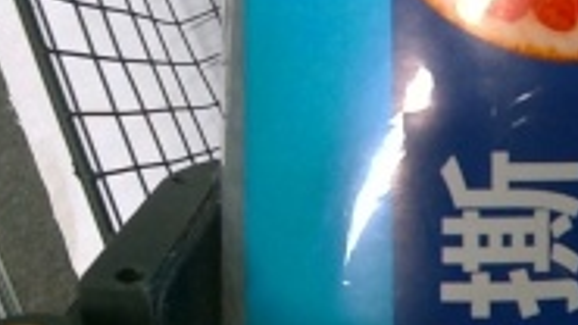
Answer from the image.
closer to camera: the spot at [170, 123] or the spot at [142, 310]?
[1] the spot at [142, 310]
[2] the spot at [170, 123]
[1] the spot at [142, 310]
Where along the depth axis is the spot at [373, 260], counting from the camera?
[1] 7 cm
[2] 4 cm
[1] 7 cm
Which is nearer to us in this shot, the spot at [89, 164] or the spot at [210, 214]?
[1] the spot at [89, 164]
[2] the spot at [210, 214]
[2] the spot at [210, 214]
